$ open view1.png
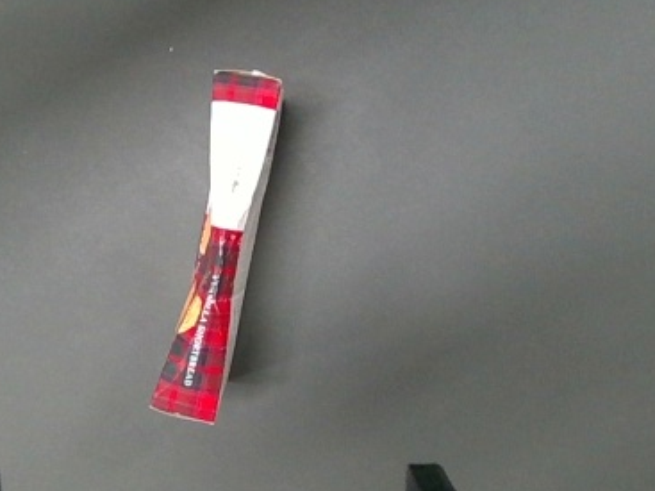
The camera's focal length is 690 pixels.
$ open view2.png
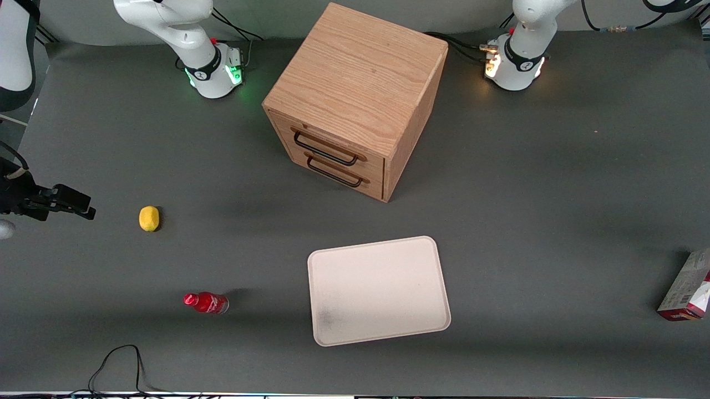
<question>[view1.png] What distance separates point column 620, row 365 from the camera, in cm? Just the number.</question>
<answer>52.1</answer>
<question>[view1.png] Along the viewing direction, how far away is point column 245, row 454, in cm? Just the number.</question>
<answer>52.4</answer>
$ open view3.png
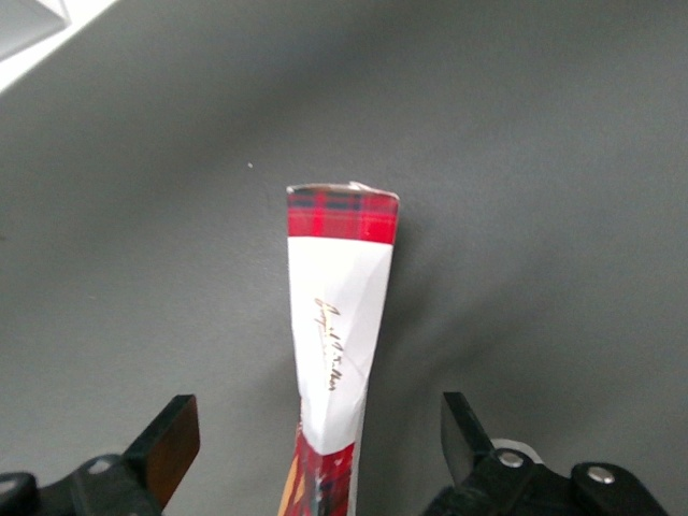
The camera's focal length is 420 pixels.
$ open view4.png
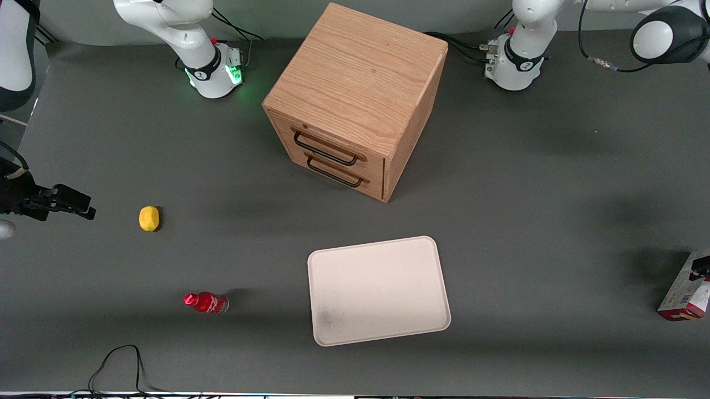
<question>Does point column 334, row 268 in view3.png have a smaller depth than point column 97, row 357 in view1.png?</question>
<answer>Yep</answer>
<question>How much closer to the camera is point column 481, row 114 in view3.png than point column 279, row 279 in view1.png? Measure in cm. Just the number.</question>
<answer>26.9</answer>
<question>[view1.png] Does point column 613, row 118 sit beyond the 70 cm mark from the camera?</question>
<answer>Nope</answer>
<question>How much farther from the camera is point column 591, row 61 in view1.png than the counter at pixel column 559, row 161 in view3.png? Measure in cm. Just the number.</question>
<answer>26.4</answer>
